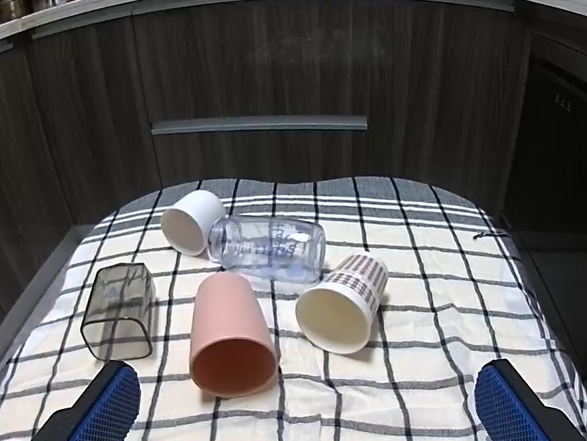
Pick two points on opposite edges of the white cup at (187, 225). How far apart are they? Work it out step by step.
Physical span ≈ 8.3 cm
Endpoints: (175, 248), (206, 190)
Apparent span = sqrt((206 - 175)^2 + (248 - 190)^2) = 66 px
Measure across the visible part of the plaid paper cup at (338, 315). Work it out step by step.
Physical span ≈ 9.7 cm
Endpoints: (308, 338), (387, 279)
Apparent span = sqrt((387 - 308)^2 + (338 - 279)^2) = 99 px
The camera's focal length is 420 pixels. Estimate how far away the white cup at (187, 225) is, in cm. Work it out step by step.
Distance from the camera = focal length * physical span / apparent span = 420 * 8.3 / 66 = 52.8 cm
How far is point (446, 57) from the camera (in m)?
0.92
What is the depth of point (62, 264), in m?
1.25
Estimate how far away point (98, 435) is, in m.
0.08
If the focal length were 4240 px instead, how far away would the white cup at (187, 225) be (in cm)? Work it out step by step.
Distance from the camera = focal length * physical span / apparent span = 4240 * 8.3 / 66 = 533.2 cm
